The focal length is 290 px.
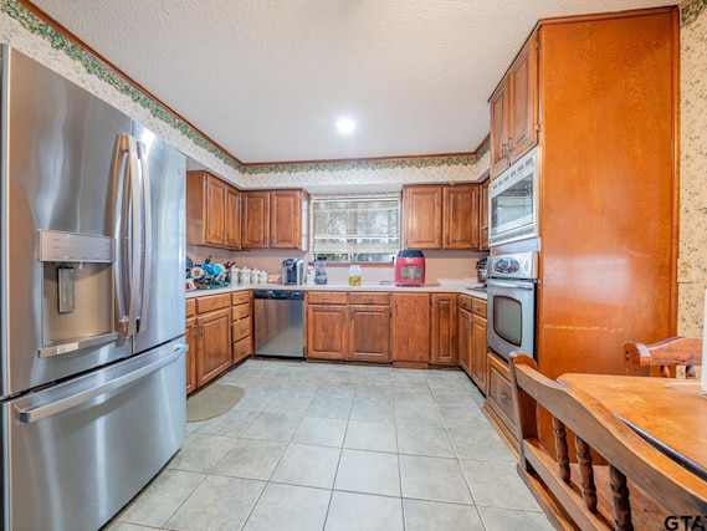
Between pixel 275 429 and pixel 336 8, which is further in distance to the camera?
pixel 275 429

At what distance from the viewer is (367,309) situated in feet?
10.3

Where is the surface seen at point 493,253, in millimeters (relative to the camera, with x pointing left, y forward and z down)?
(-1031, 2187, -91)

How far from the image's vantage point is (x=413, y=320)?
121 inches

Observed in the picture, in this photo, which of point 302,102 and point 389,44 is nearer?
point 389,44

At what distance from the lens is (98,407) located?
3.68ft

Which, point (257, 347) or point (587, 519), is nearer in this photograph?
point (587, 519)

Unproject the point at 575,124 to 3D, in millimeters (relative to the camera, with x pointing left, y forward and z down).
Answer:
(-1128, 1517, -714)

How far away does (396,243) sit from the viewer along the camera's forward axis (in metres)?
3.90

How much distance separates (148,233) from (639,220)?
7.72ft

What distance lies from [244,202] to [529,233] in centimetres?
329

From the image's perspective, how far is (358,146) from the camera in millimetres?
3121

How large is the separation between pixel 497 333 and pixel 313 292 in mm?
1865

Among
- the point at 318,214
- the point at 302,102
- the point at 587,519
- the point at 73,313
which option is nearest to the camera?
the point at 587,519

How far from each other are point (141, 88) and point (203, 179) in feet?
3.29

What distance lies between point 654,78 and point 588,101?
1.04 ft

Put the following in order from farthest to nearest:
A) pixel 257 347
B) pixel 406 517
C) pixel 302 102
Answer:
pixel 257 347, pixel 302 102, pixel 406 517

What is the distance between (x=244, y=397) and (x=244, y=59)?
242 centimetres

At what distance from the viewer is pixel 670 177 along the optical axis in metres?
1.48

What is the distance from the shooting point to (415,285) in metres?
3.41

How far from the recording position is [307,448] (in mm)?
1716

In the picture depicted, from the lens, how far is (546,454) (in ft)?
2.25

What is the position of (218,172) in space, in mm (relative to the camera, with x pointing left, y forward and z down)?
(1475, 3149, -1010)
